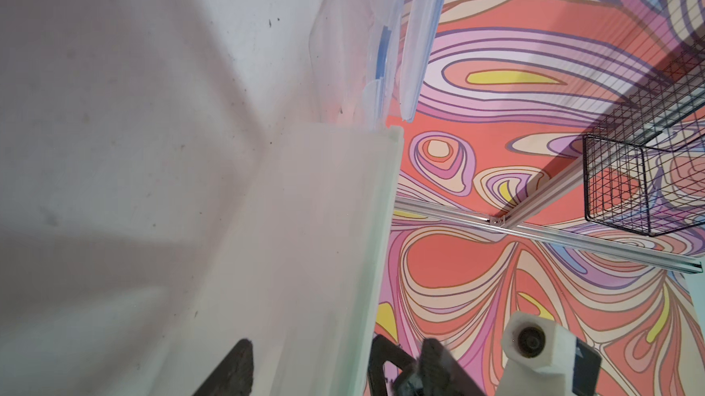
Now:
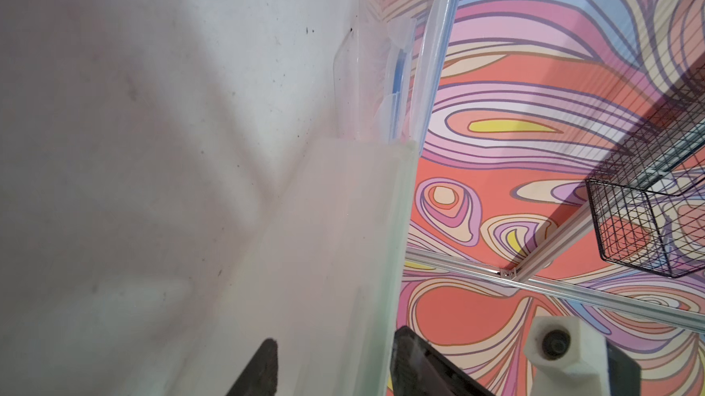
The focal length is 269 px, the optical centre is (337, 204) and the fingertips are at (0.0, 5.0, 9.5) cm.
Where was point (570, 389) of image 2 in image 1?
[538, 381]
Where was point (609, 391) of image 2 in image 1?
[572, 387]
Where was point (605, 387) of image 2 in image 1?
[568, 385]
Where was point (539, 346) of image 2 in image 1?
[515, 339]
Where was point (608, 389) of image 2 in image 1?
[571, 385]
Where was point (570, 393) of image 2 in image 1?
[537, 384]
